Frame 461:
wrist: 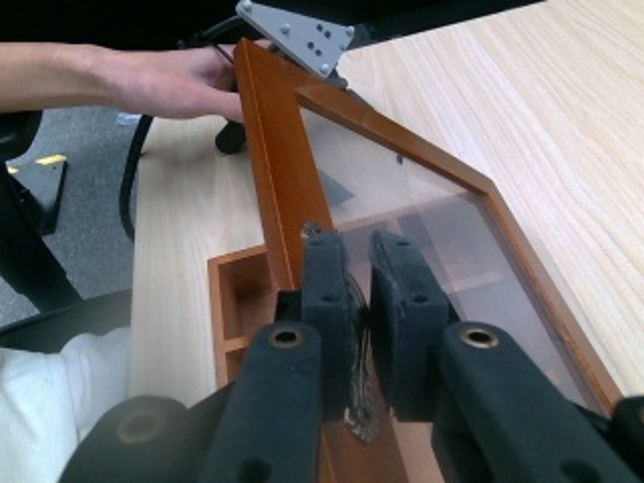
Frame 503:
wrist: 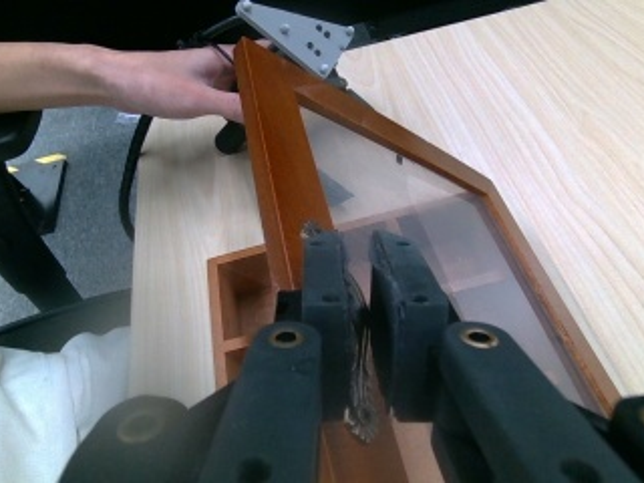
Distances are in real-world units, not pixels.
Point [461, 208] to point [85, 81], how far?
285 mm

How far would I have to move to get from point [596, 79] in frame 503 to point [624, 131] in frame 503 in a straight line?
73 mm

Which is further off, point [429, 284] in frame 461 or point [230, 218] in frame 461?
Point [230, 218] in frame 461

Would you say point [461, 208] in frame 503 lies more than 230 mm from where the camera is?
Yep

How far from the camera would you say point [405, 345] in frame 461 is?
80 mm

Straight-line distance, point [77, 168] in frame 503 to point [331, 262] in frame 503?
1606 mm

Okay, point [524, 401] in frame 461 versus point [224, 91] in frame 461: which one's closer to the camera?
Point [524, 401] in frame 461

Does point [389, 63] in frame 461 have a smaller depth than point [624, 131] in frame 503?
Nope

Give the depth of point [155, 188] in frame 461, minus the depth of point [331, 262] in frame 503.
324 mm

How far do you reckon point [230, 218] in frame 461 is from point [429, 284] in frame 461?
318 mm

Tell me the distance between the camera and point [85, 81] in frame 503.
316 mm

